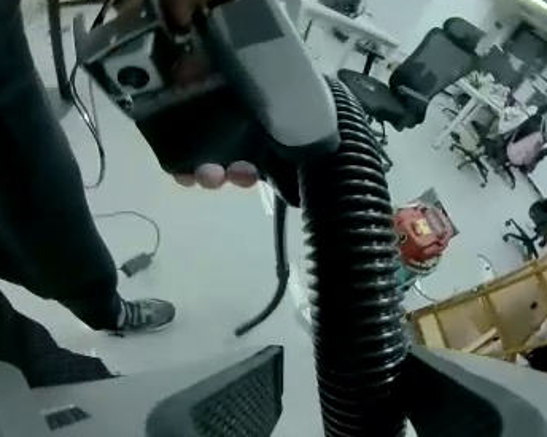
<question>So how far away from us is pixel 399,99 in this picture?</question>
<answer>around 1449 millimeters</answer>
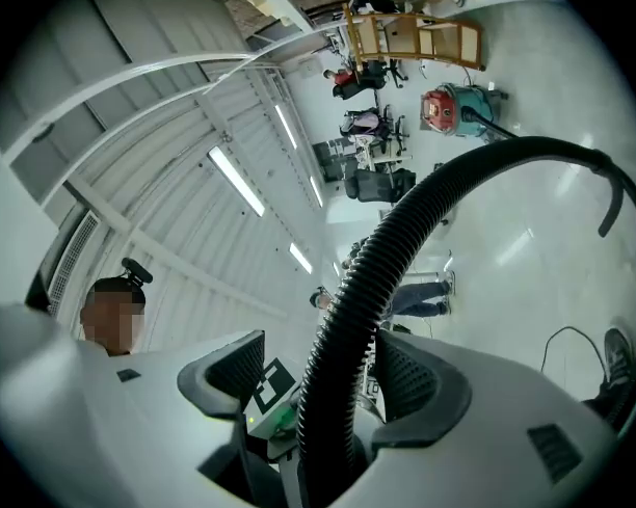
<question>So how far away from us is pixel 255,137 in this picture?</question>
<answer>around 2794 millimeters</answer>
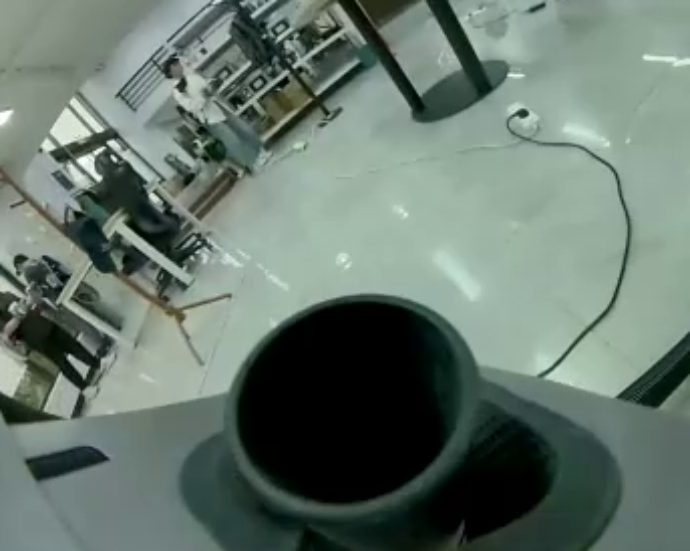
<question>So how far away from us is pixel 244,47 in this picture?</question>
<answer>around 2278 millimeters</answer>
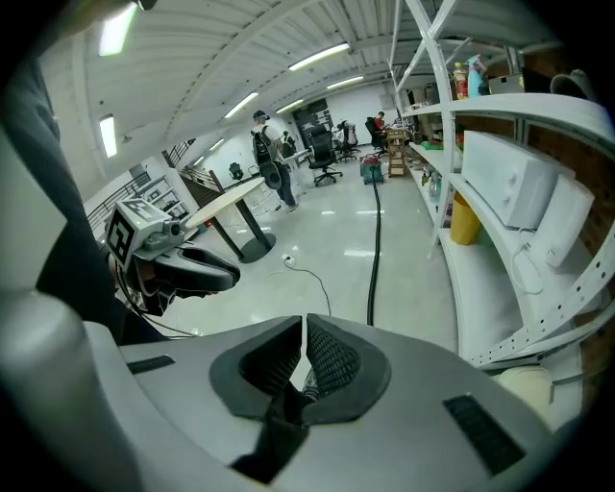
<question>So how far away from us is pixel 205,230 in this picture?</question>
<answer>around 3580 millimeters</answer>
